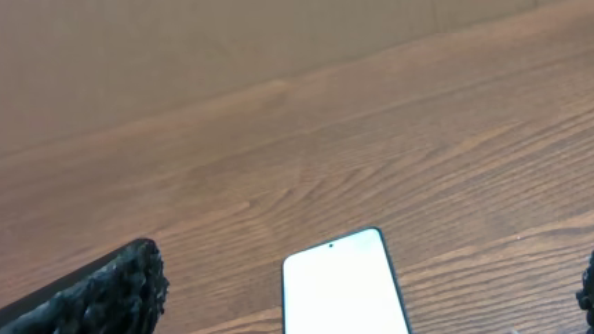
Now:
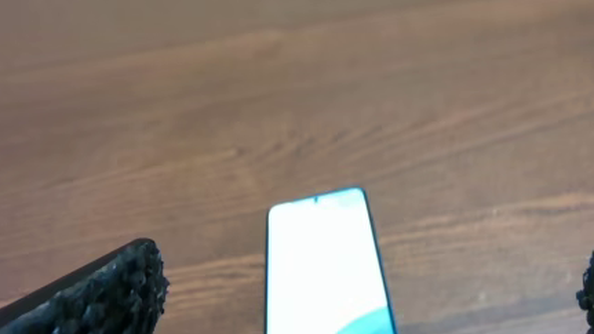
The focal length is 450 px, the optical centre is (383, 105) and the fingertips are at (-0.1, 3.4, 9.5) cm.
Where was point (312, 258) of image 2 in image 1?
[330, 306]
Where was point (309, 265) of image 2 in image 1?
[327, 314]
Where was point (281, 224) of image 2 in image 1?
[296, 273]
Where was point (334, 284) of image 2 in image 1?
[354, 332]
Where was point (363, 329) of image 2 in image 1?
out of view
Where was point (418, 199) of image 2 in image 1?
[437, 232]
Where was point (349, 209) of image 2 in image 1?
[365, 250]
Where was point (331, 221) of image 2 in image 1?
[347, 264]
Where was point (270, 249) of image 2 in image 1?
[286, 300]
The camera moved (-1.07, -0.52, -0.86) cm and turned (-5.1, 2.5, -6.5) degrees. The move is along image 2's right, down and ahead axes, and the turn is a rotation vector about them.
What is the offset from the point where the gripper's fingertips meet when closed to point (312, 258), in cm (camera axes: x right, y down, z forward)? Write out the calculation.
Match in image 1: (330, 306)
Lens distortion: small
Corrected for the turn = (330, 306) rotated by (5.1, -2.5, 6.5) degrees = (293, 253)
Parallax in x = 293 - 312 = -19 px
Pixels from centre = 293 - 383 = -90 px
Depth = (focal length * move right - pixels from centre * move ahead) / parallax = (450 * (-1.07) - (-90) * (-0.86)) / (-19) = (-481.5 - 77.4) / (-19) = -558.9 / (-19) = 29.4 cm
Right of the camera = (x - centre x) * depth / focal length = (312 - 383) * 29.4 / 450 = -4.6 cm
Down from the camera = (y - centre y) * depth / focal length = (258 - 105) * 29.4 / 450 = 10.0 cm
Offset = (right, down, depth) - fingertips = (-4.6, 10.0, 29.4) - (-0.1, 3.4, 9.5) = (-4.5, 6.6, 19.9) cm
Would closing now pinch that exact spot? no
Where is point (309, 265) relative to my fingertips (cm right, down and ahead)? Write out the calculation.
Match in image 1: (327, 314)
Lens distortion: small
Corrected for the turn = (327, 314) rotated by (5.1, -2.5, 6.5) degrees = (289, 260)
Parallax in x = 289 - 309 = -20 px
Pixels from centre = 289 - 383 = -94 px
Depth = (focal length * move right - pixels from centre * move ahead) / parallax = (450 * (-1.07) - (-94) * (-0.86)) / (-20) = (-481.5 - 80.84) / (-20) = -562.34 / (-20) = 28.1 cm
Right of the camera = (x - centre x) * depth / focal length = (309 - 383) * 28.1 / 450 = -4.6 cm
Down from the camera = (y - centre y) * depth / focal length = (265 - 105) * 28.1 / 450 = 10.0 cm
Offset = (right, down, depth) - fingertips = (-4.6, 10.0, 28.1) - (-0.1, 3.4, 9.5) = (-4.5, 6.6, 18.6) cm
Would closing now pinch that exact spot? no
